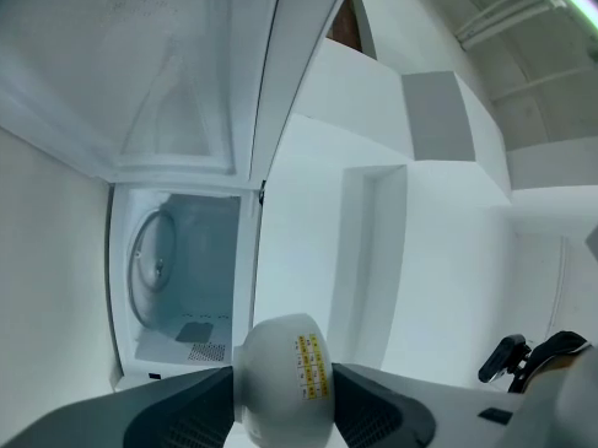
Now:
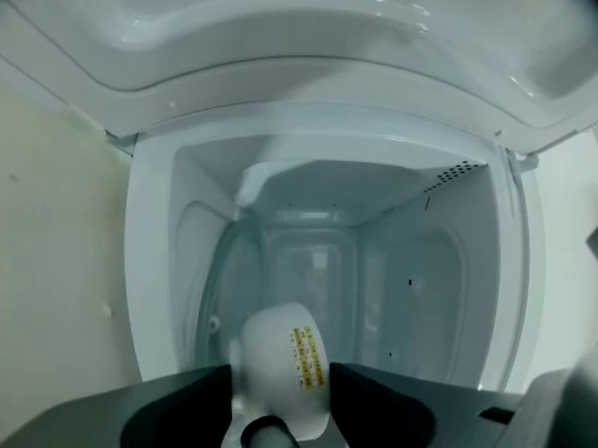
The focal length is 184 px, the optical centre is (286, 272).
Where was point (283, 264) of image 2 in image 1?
[192, 238]
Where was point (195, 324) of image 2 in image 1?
[131, 249]
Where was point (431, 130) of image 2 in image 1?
[207, 188]
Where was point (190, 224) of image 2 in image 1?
[134, 214]
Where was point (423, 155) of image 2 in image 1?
[212, 194]
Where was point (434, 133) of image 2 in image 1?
[209, 189]
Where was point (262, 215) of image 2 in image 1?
[177, 207]
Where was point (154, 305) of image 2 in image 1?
[119, 240]
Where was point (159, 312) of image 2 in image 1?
[120, 242]
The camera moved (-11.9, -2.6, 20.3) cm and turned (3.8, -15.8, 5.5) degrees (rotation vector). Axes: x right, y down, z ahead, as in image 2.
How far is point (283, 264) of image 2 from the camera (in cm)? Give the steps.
Same point in image 1: (192, 238)
Lens distortion: too large to triangulate
Estimated depth ≈ 33.0 cm
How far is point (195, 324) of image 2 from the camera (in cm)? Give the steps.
Same point in image 1: (131, 249)
Lens distortion: too large to triangulate
Estimated depth ≈ 9.2 cm
